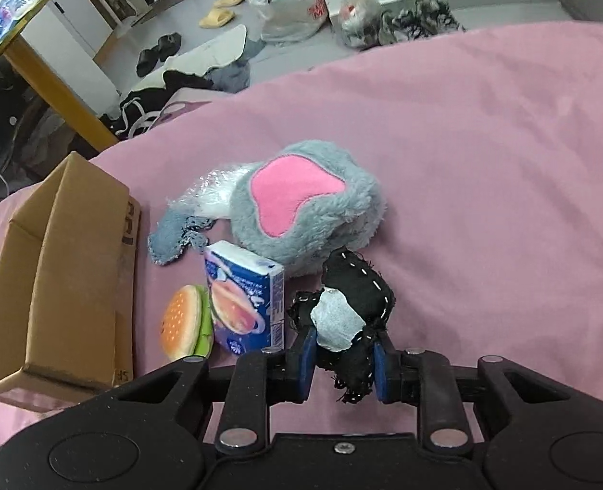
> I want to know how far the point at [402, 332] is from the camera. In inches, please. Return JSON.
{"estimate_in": 7.6}
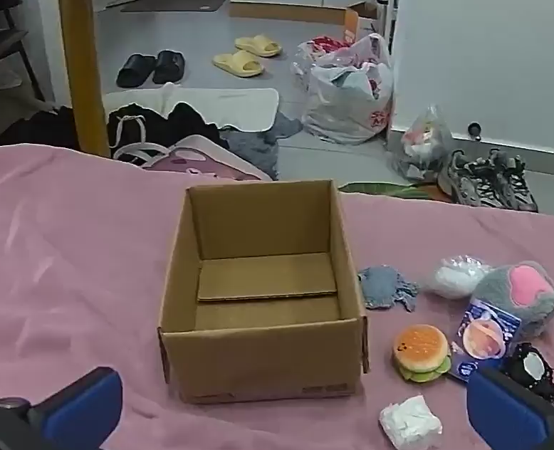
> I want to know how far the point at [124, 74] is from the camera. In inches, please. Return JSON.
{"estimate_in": 75.3}
